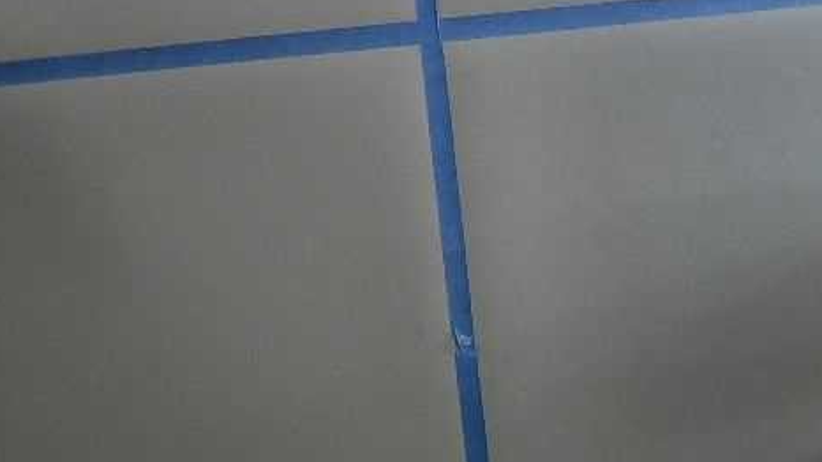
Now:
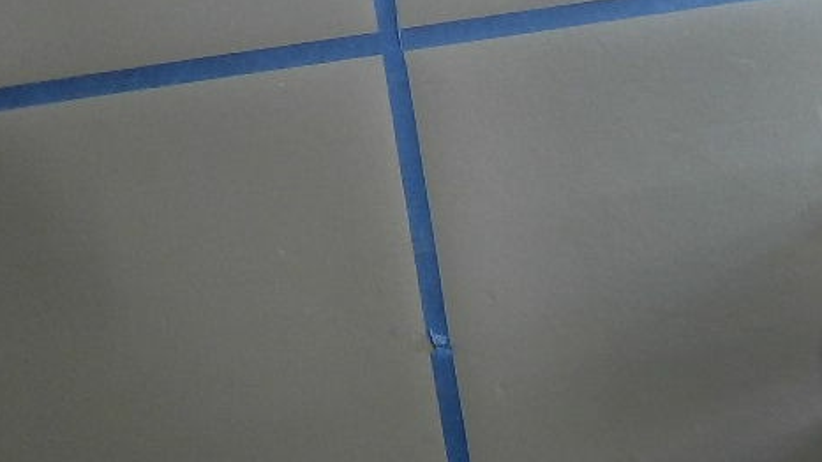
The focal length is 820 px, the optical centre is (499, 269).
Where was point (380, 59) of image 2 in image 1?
[417, 48]
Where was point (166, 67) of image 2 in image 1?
[197, 47]
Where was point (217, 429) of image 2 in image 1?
[234, 420]
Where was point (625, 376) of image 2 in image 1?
[651, 386]
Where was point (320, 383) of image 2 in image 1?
[340, 378]
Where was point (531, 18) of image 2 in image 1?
[575, 14]
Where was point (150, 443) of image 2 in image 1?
[165, 431]
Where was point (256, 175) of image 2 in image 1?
[285, 163]
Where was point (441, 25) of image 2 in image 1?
[482, 17]
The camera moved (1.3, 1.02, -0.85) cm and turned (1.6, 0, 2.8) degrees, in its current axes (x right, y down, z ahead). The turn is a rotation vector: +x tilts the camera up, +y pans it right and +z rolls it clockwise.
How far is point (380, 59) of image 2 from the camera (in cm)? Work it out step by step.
Same point in image 1: (417, 48)
Lens distortion: small
With the camera's turn undone = (417, 48) rotated by (-1.6, 0, -2.8) degrees = (408, 77)
Disparity in x = 408 - 380 = 28 px
Pixels from centre = 408 - 499 = -91 px
Depth = (focal length * move right - pixels from centre * move ahead) / disparity = (820 * 1.3 - (-91) * (-0.85)) / 28 = (1066 - 77.35) / 28 = 988.65 / 28 = 35.3 cm
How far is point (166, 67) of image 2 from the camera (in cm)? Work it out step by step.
Same point in image 1: (197, 47)
Lens distortion: small
With the camera's turn undone = (197, 47) rotated by (-1.6, 0, -2.8) degrees = (189, 86)
Disparity in x = 189 - 166 = 23 px
Pixels from centre = 189 - 499 = -310 px
Depth = (focal length * move right - pixels from centre * move ahead) / disparity = (820 * 1.3 - (-310) * (-0.85)) / 23 = (1066 - 263.5) / 23 = 802.5 / 23 = 34.9 cm
